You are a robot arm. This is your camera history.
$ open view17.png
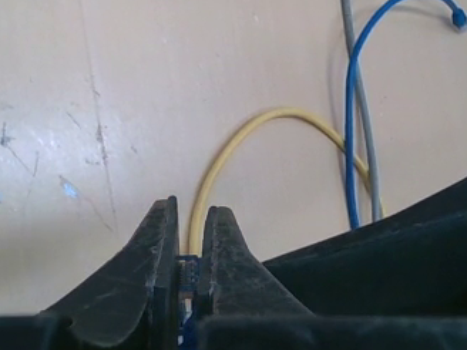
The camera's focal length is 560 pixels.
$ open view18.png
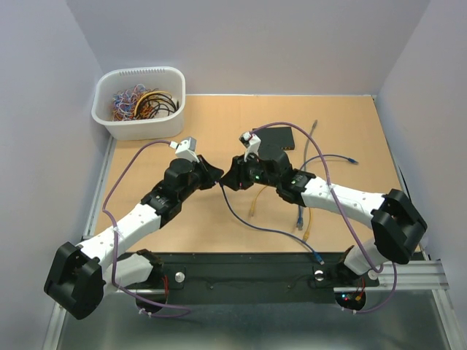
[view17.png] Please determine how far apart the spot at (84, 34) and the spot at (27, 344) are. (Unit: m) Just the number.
0.292
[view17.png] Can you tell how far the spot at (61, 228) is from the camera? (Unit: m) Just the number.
0.286
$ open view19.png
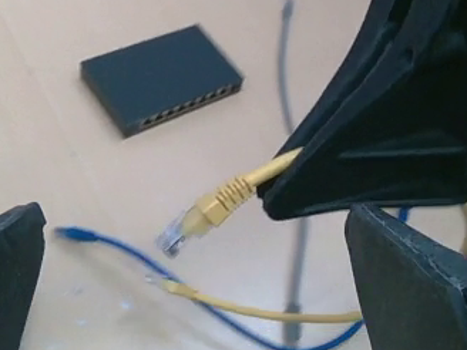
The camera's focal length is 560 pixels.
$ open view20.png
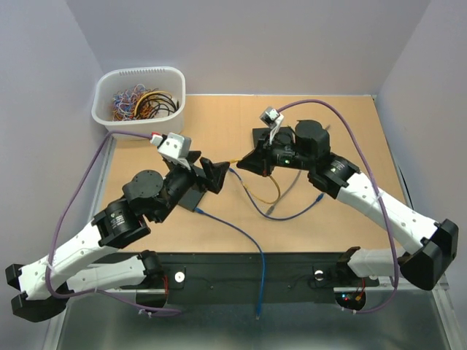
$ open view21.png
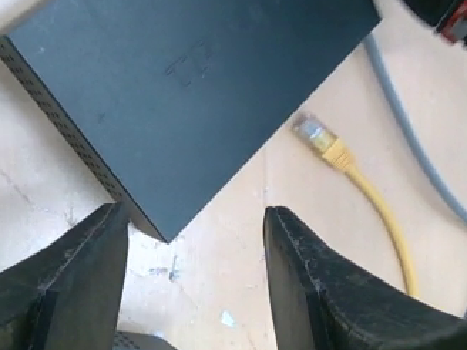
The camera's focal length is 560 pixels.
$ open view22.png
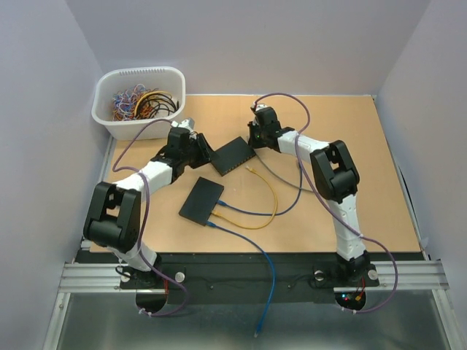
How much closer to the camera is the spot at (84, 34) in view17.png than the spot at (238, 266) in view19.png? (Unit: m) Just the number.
0.228
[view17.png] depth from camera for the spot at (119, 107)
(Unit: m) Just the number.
0.316
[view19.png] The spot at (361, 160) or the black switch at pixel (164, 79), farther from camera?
black switch at pixel (164, 79)
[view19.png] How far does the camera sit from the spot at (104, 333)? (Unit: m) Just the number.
0.472
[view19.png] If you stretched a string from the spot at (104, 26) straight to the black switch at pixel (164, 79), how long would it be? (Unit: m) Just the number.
0.126
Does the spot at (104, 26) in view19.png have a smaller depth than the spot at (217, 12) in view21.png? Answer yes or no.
No.
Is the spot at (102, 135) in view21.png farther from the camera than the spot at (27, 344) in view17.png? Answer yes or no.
Yes.
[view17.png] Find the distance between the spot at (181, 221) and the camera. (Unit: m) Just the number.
0.336
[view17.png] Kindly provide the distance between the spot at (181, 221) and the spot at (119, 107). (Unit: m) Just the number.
0.077
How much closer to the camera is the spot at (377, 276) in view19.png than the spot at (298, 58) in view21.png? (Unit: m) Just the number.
0.129
